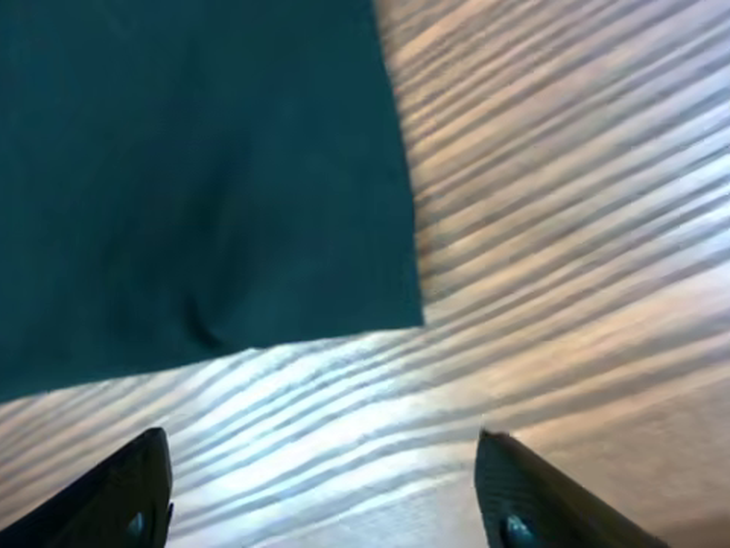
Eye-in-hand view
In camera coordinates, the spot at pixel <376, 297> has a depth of 17.3 centimetres.
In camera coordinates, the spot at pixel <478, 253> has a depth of 16.3 centimetres.
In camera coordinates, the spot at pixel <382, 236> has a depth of 16.4 centimetres.
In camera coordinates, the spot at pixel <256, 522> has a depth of 22.6 centimetres.
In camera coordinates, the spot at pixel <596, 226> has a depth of 15.6 centimetres.
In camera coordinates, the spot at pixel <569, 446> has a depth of 19.0 centimetres.
